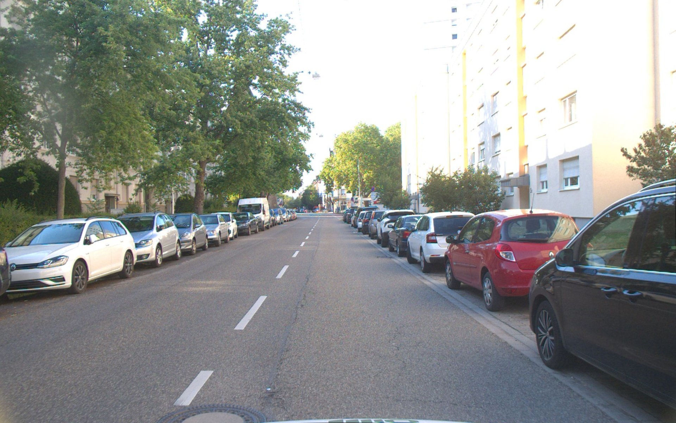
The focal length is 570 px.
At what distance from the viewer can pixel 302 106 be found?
4656cm

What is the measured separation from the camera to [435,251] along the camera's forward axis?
1393 cm

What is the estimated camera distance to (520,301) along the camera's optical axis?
27.5ft

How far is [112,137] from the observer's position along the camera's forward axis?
20902mm

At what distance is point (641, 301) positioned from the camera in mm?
4132

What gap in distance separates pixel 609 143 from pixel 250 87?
29.6 meters

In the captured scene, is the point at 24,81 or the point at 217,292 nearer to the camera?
the point at 217,292

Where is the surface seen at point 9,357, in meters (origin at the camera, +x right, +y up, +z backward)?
(-3.66, -1.56, -6.23)

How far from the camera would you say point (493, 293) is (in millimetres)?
8946

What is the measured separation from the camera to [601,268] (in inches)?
195

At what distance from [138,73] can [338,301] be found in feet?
52.5

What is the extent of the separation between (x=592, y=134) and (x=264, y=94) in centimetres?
3271

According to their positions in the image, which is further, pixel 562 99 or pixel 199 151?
pixel 199 151

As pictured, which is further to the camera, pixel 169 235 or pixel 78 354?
pixel 169 235

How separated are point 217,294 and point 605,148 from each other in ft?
59.1

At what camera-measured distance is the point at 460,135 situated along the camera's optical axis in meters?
52.8

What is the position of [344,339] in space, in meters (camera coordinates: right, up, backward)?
(0.01, -1.56, -7.10)

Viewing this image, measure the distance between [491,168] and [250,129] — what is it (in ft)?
65.6

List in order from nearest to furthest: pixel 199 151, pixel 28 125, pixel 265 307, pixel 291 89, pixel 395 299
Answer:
1. pixel 265 307
2. pixel 395 299
3. pixel 28 125
4. pixel 199 151
5. pixel 291 89

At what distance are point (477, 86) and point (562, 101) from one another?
1932cm

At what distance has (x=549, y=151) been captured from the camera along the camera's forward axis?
2834 cm

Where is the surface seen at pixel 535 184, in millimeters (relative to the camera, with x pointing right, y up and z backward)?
(10386, 1224, -30747)

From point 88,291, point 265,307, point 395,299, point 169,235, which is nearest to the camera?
point 265,307
